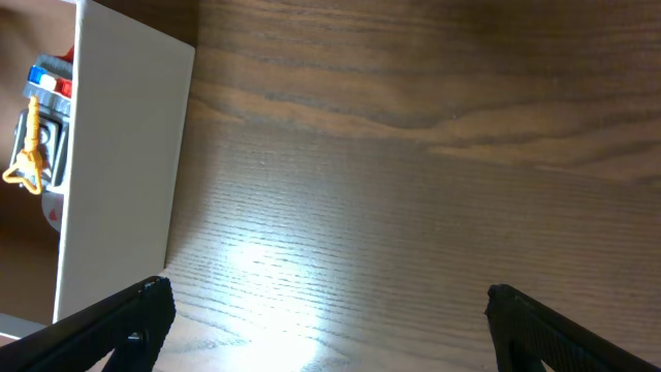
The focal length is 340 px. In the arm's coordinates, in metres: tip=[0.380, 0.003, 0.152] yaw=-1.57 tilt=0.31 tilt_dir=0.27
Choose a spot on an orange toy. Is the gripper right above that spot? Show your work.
Orange toy: at (28, 164)
Spot straight below the gripper: (347, 201)
Gap right in the picture ≈ -0.188 m
Gap up in the picture ≈ 0.033 m
Picture right, in the arm's axes = (cos(yaw), sin(yaw)) = (cos(-1.57), sin(-1.57)) = (0.001, -1.000)
Picture up, in the arm's axes = (-sin(yaw), cos(yaw)) = (1.000, 0.001)
Move = gap right · picture right + gap up · picture up = -0.188 · (0.001, -1.000) + 0.033 · (1.000, 0.001) = (0.033, 0.188) m
Goal = tip + move = (0.380, 0.003) + (0.033, 0.188) = (0.413, 0.191) m
Distance to move = √(0.033² + 0.188²) = 0.191 m
Lined up (within 0.02 m)? 0.191 ≥ 0.02, so no
